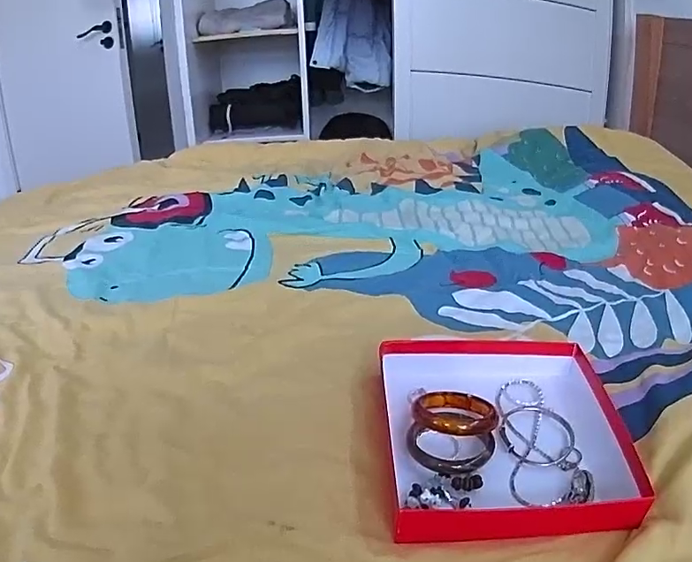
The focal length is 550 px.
**Question:** hey which is further back, the red box at (527, 520) or the point at (488, 451)
**Answer:** The point at (488, 451)

**Question:** Work out which of the yellow duvet at (195, 520) and the point at (551, 91) is closer to the camera.
**Answer:** The yellow duvet at (195, 520)

**Question:** how far between the yellow duvet at (195, 520) and the point at (133, 503)
In mm, please.
**Answer:** 57 millimetres

**Question:** Which is the closer of the two, the point at (133, 503) or the white door at (53, 18)?
**Answer:** The point at (133, 503)

